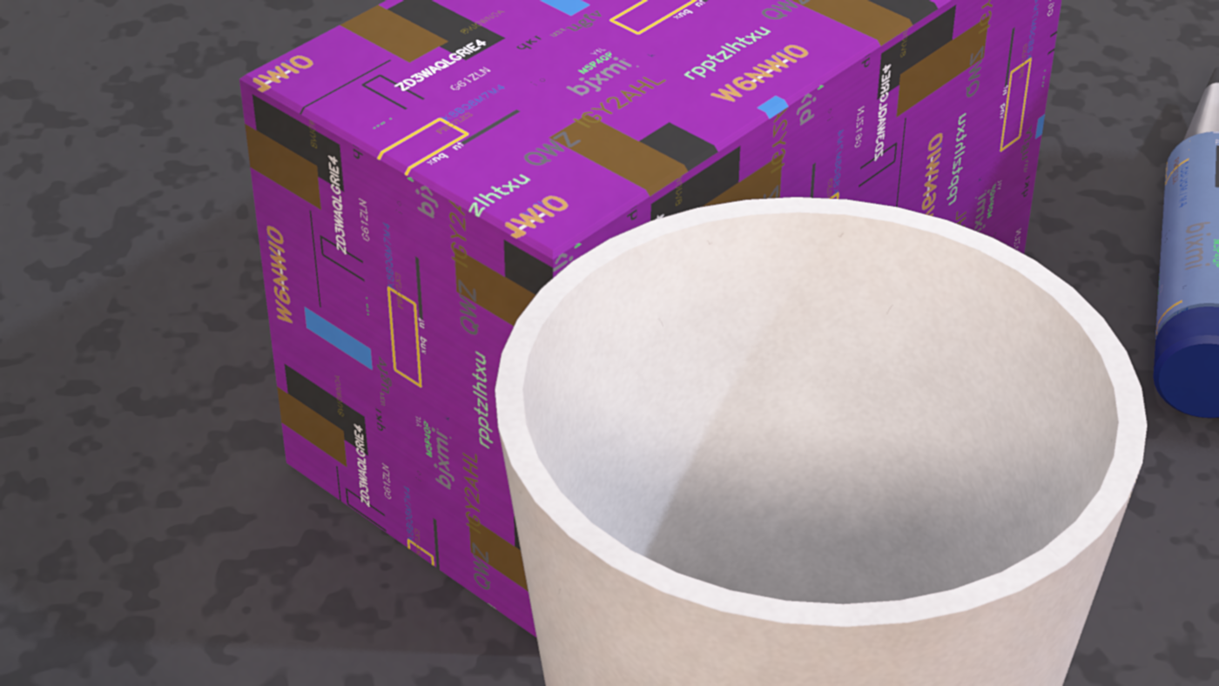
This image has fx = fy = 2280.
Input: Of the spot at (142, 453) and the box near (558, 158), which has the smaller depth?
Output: the box near (558, 158)
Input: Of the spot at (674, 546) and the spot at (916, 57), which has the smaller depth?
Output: the spot at (674, 546)
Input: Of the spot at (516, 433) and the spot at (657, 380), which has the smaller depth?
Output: the spot at (516, 433)
